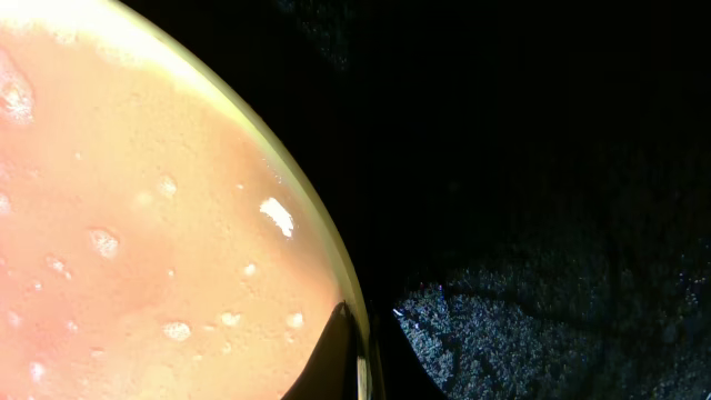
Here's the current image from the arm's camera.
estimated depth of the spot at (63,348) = 110 millimetres.
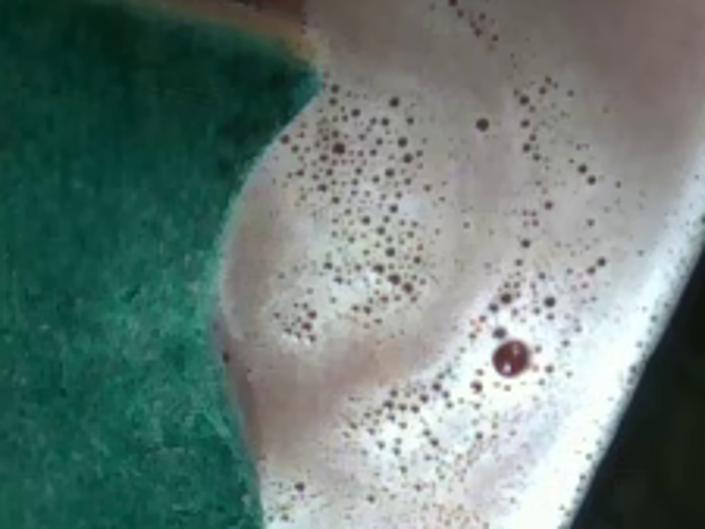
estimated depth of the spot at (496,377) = 192 millimetres.
